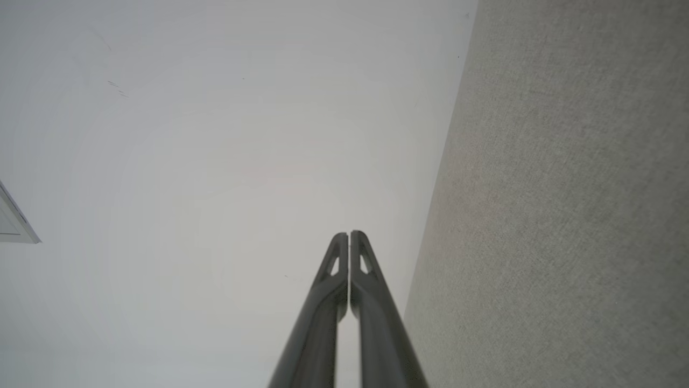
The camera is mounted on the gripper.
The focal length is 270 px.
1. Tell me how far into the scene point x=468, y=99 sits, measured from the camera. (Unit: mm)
about 313 mm
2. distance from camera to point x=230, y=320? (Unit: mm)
about 723 mm
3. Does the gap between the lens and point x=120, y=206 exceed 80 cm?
no
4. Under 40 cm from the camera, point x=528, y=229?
yes
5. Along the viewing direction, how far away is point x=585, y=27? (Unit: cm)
about 15.3 cm
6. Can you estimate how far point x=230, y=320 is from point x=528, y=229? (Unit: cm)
about 76.5 cm
